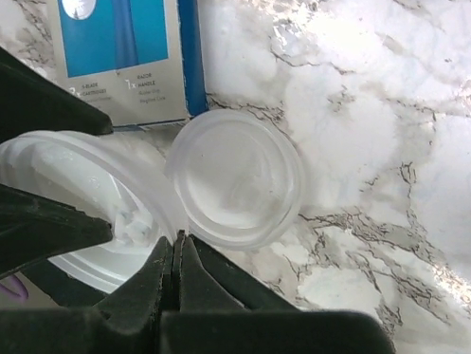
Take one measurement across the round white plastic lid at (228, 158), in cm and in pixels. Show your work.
Physical size ≈ 9.7 cm
Endpoints: (208, 112), (266, 244)
Size in the image = √((266 - 208)² + (244 - 112)²) = 144 px
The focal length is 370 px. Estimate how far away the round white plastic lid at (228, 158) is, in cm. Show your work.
Depth = focal length · physical size / size in the image = 370 · 9.7 / 144 = 24.9 cm
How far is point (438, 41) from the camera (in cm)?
21.0
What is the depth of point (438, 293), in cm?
23.6
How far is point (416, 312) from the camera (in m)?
0.244
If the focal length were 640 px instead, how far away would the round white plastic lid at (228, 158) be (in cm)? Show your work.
Depth = focal length · physical size / size in the image = 640 · 9.7 / 144 = 43.1 cm
